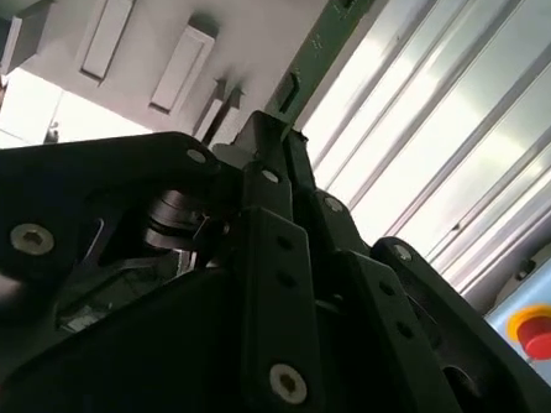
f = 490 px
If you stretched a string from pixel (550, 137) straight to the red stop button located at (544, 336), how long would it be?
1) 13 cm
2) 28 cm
1

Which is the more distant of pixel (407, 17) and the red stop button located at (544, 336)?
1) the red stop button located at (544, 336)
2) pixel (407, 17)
1

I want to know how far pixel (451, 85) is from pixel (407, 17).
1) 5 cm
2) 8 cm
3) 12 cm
1

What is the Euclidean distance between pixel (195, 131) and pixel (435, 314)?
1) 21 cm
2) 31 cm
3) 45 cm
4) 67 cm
1

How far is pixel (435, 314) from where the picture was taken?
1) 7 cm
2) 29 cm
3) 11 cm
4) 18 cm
3

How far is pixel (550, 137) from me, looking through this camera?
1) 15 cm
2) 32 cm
2

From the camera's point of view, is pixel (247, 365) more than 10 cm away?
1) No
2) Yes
1

